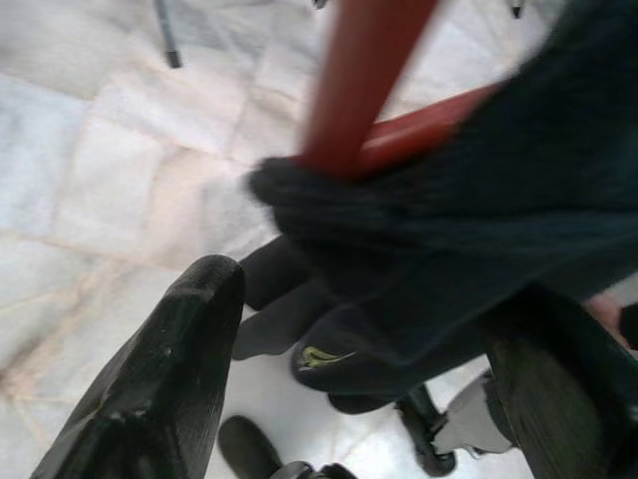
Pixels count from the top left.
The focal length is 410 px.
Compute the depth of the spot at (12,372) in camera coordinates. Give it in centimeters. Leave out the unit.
59.3
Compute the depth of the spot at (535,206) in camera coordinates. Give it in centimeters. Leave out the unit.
6.1
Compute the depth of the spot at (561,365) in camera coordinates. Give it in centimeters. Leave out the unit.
6.6
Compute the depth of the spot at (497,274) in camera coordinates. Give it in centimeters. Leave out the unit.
6.9
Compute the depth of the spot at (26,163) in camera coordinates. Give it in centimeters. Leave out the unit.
70.1
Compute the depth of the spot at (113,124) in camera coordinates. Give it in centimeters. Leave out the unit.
77.2
